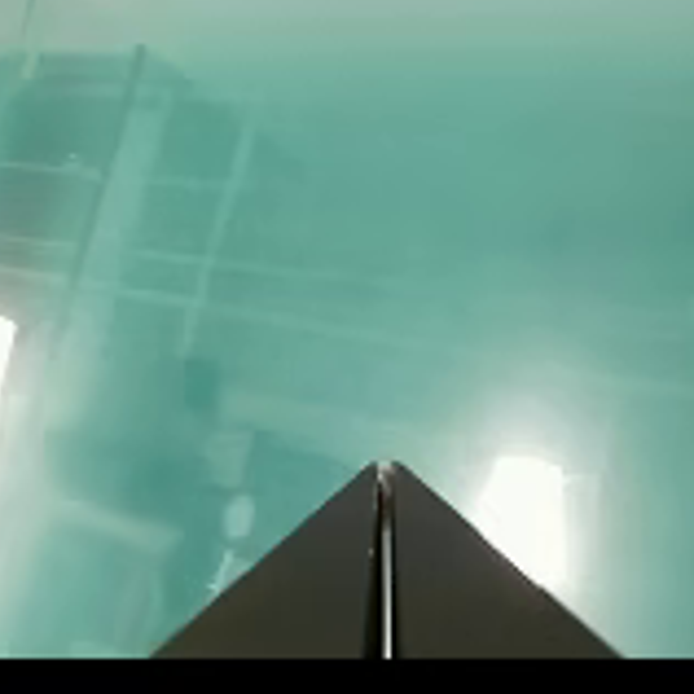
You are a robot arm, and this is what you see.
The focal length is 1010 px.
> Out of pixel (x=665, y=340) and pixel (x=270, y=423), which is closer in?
pixel (x=665, y=340)
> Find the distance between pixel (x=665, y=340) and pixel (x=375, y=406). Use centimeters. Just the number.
15.4
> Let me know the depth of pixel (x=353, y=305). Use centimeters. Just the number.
57.0
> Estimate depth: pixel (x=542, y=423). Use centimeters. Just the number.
50.3
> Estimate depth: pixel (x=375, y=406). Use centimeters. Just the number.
54.6
